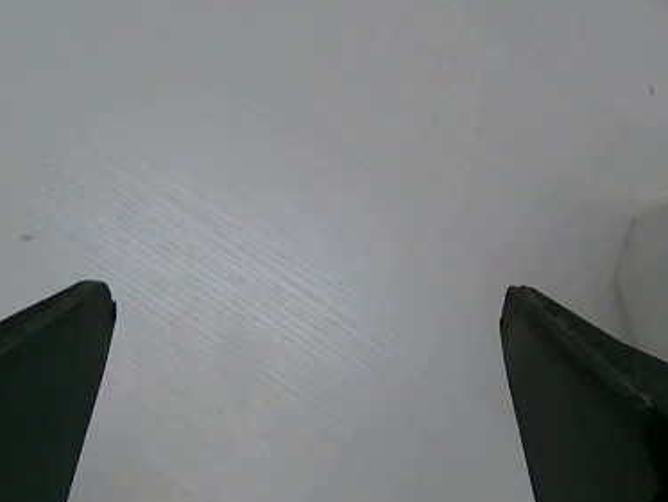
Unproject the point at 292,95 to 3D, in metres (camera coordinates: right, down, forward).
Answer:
(-0.028, -0.105, 0.475)

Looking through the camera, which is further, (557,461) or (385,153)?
(385,153)

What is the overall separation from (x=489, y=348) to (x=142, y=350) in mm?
232

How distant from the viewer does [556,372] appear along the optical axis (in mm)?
116

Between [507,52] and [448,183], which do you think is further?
[507,52]

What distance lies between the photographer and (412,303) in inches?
18.56

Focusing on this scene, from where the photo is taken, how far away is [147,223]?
417 millimetres

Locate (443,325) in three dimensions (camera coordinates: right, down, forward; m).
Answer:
(0.074, 0.050, 0.477)

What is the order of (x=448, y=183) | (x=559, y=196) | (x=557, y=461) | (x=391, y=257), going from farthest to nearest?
1. (x=559, y=196)
2. (x=448, y=183)
3. (x=391, y=257)
4. (x=557, y=461)

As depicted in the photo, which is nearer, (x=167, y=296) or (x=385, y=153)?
(x=167, y=296)

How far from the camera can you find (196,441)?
0.398m

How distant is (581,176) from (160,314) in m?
0.345

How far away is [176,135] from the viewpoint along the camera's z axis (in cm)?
43.7

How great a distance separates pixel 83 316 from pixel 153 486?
0.916 feet

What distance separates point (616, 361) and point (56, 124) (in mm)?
382

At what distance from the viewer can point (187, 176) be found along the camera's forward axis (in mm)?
433

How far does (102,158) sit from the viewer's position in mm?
416

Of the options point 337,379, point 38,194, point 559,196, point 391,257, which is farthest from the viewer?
point 559,196

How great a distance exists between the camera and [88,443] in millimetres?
376

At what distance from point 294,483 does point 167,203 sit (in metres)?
0.181

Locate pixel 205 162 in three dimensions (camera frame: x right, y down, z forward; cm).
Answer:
(-8.1, -5.6, 44.0)

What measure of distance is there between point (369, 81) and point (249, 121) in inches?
3.89

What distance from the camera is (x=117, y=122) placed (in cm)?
42.5
